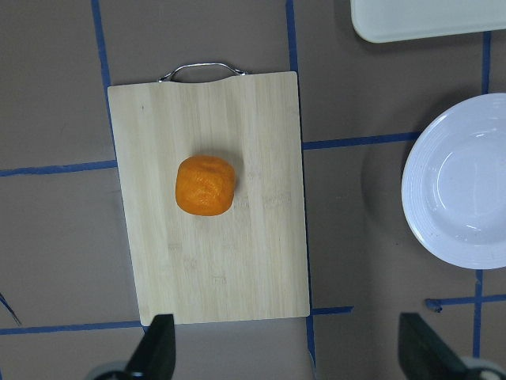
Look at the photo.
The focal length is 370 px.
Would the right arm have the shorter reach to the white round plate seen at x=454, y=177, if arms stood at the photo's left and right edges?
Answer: yes
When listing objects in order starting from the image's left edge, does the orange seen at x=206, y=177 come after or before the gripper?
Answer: before
